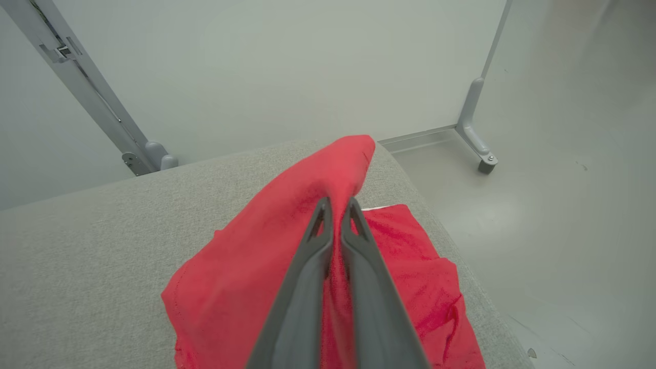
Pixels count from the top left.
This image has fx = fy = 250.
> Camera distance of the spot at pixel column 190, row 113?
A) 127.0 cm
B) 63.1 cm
B)
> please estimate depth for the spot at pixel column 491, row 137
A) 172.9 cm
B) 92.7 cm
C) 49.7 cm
B)
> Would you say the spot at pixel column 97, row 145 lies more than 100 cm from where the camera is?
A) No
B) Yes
A)
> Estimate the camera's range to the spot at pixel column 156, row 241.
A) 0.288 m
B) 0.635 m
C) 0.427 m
A)
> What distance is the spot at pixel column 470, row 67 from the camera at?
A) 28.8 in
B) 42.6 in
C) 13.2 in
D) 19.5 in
A)
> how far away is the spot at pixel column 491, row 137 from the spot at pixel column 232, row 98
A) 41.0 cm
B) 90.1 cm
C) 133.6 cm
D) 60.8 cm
B)
